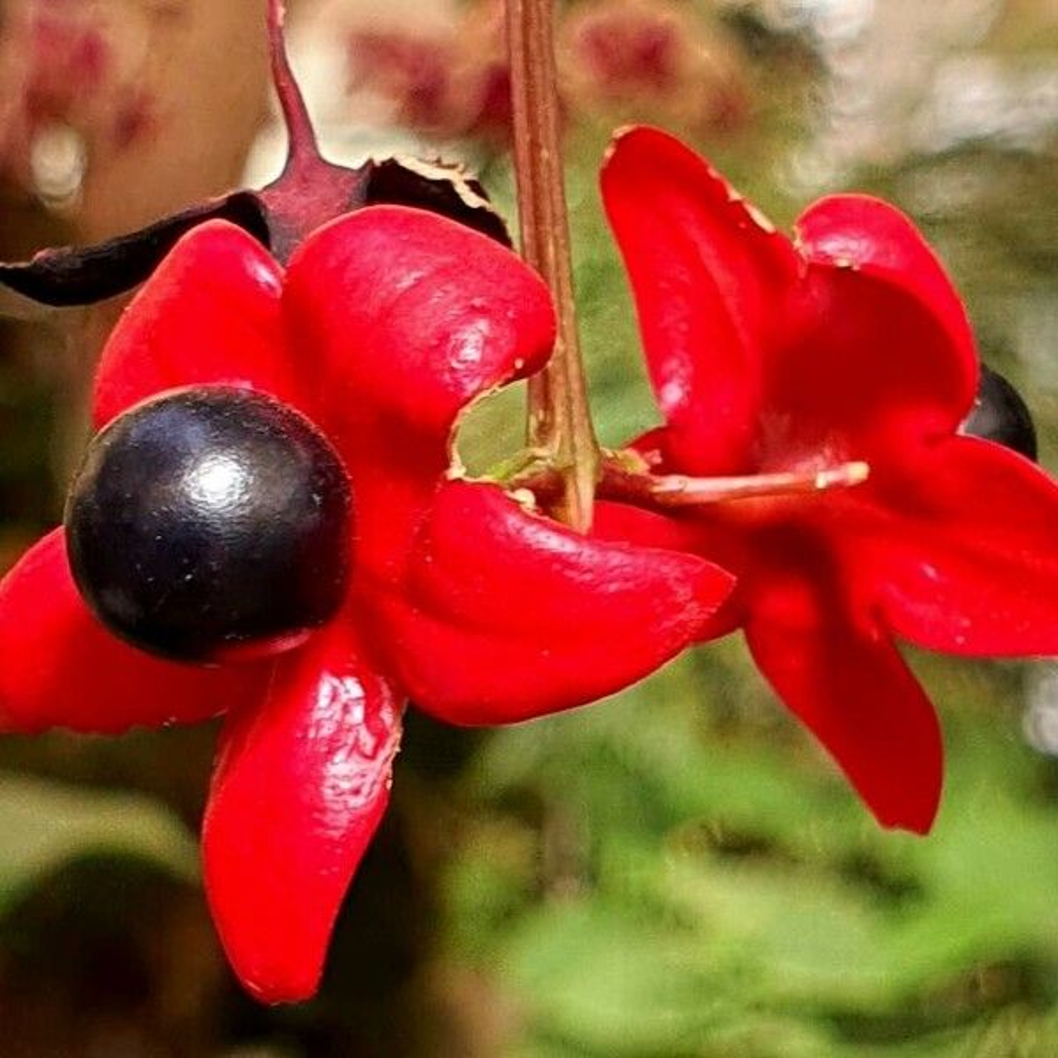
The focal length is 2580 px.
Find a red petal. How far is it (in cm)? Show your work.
Position in the image: (298, 812)
Endpoints: (253, 991), (341, 625)
Size in pixels = √((341 - 253)² + (991 - 625)²) = 376 px
True size ≈ 1.1 cm
Depth = focal length · true size / size in pixels = 2580 · 1.1 / 376 = 7.5 cm
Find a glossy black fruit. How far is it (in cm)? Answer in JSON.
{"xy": [210, 524], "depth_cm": 7.0}
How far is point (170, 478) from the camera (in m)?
0.070
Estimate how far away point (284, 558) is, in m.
0.072
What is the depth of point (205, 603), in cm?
7.1
